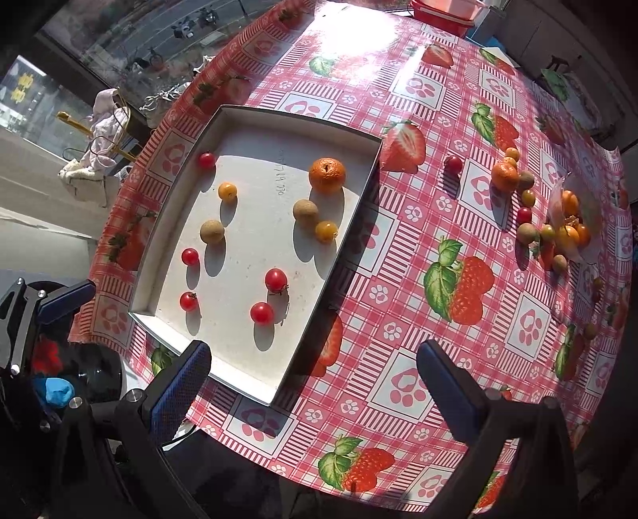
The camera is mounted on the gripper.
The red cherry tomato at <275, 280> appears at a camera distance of 9.1 inches.
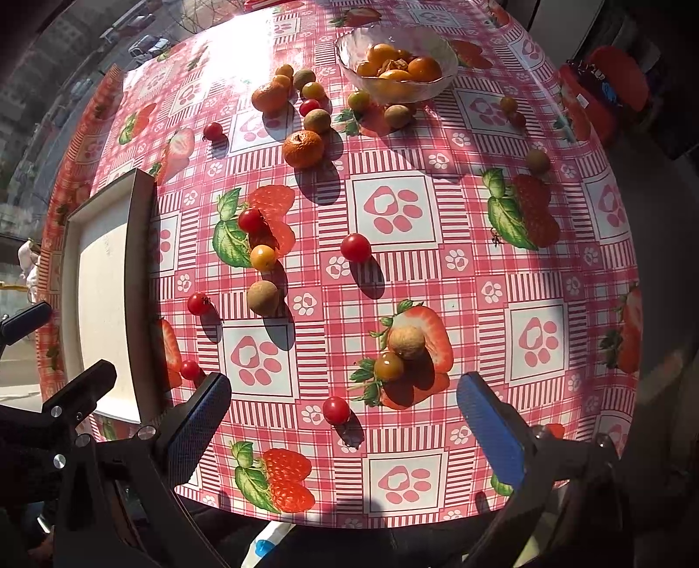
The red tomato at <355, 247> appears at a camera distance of 7.8 inches.
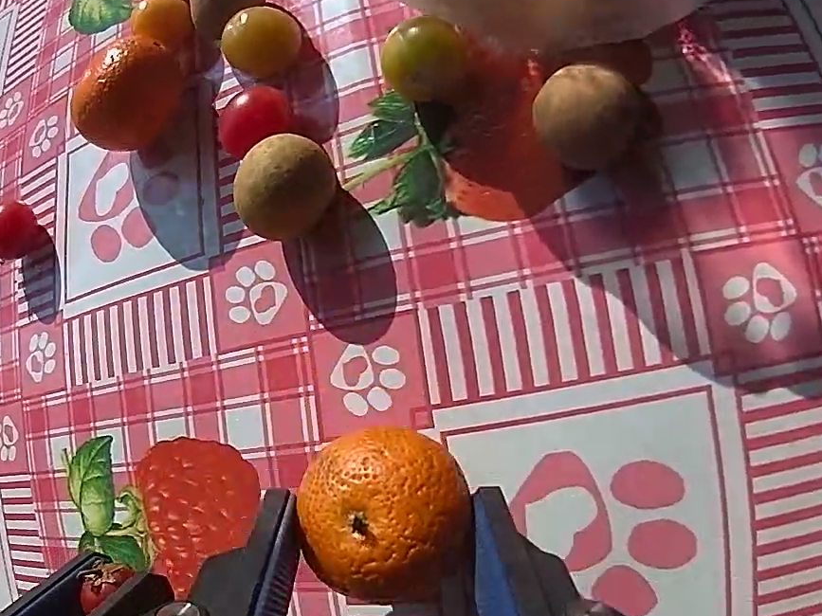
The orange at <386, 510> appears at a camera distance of 4.2 inches.
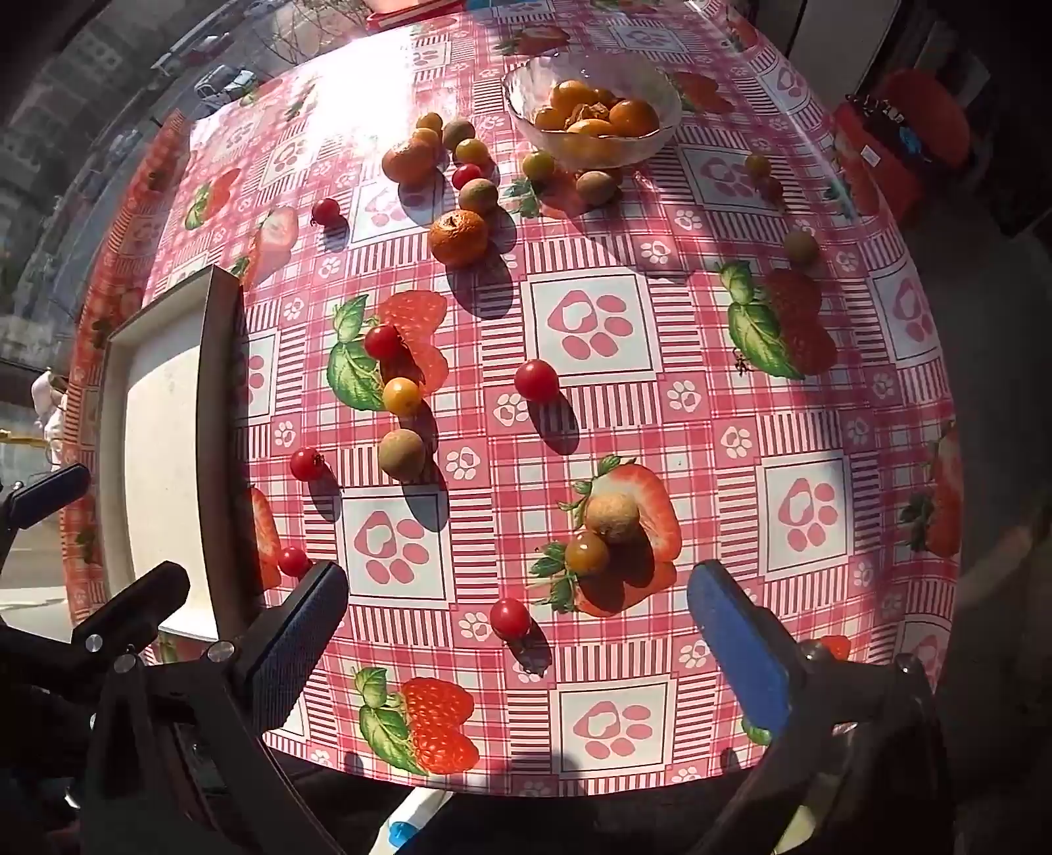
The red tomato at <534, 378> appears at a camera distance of 8.1 inches.
